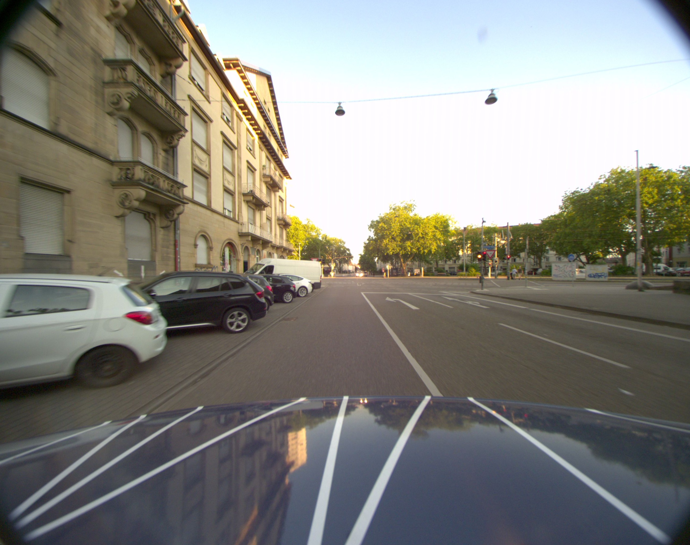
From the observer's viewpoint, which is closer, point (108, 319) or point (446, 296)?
point (108, 319)

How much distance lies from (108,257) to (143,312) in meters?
7.75

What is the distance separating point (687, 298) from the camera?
36.2ft

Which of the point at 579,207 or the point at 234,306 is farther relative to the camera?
the point at 579,207

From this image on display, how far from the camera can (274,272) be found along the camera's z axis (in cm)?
1633

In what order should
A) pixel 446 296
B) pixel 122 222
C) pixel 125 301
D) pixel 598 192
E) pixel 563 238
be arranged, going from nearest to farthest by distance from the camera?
pixel 125 301 → pixel 122 222 → pixel 446 296 → pixel 598 192 → pixel 563 238

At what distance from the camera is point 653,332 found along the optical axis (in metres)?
6.38

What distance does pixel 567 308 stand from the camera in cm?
973

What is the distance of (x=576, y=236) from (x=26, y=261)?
7102 centimetres

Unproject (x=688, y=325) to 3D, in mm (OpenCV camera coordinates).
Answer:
(9198, 1354, 6523)

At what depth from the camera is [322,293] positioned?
1887cm

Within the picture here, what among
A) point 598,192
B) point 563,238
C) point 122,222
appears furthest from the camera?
point 563,238

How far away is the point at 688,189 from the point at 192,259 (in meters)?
68.9

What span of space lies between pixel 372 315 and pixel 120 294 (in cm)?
718

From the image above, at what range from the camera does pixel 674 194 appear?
38482mm

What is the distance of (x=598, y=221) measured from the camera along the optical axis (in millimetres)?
44748

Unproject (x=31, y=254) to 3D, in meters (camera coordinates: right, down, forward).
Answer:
(-9.18, -0.60, 7.07)

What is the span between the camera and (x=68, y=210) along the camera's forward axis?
7.83m

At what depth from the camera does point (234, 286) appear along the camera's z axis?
624cm

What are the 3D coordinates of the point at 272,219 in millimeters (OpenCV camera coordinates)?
(-8776, -6600, 28823)

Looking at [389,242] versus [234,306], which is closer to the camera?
[234,306]

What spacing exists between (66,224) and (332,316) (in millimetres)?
9255

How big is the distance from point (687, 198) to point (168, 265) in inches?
2854
